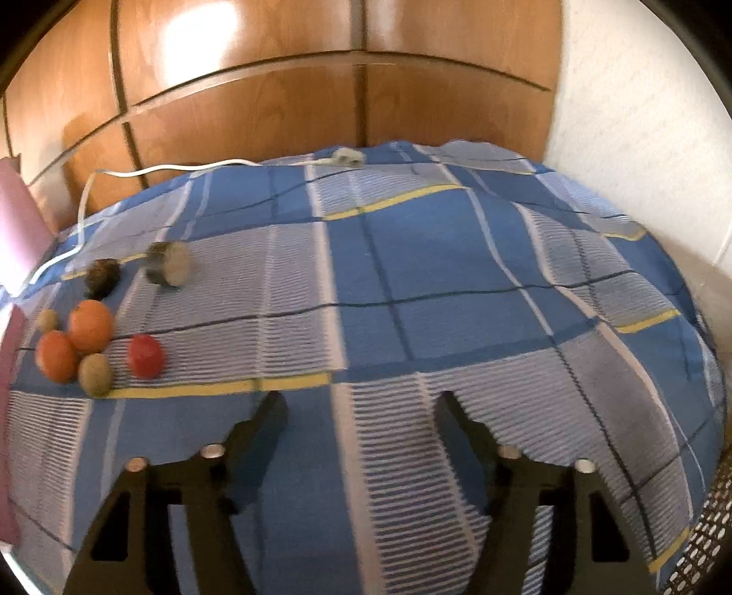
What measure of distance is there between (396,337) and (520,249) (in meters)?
0.135

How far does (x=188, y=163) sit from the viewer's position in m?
0.346

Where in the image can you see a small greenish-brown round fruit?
(95, 374)

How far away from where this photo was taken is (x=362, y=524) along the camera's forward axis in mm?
87

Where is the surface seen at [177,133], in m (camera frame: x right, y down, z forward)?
(-0.290, -0.295, 0.302)

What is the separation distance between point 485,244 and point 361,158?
0.187m

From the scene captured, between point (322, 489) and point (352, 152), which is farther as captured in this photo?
point (352, 152)

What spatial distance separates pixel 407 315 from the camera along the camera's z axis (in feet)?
0.527

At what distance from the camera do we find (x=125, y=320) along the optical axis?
0.530 ft

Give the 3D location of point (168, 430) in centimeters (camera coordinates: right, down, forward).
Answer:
(-9.7, 5.6, 11.1)

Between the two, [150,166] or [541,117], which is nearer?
[150,166]

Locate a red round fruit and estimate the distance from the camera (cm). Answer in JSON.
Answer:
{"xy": [145, 356], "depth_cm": 12.1}

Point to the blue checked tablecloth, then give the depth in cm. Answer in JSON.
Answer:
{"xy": [435, 256], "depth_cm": 19.8}

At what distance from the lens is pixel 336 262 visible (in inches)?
7.63

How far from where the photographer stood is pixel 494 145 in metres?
0.387

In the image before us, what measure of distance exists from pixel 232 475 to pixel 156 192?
17.22 inches

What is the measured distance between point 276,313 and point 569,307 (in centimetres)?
19.8

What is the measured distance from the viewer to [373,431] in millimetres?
115

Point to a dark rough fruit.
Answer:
[103,277]

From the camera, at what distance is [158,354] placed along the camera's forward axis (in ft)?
0.420

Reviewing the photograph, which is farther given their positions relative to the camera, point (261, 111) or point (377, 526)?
point (261, 111)
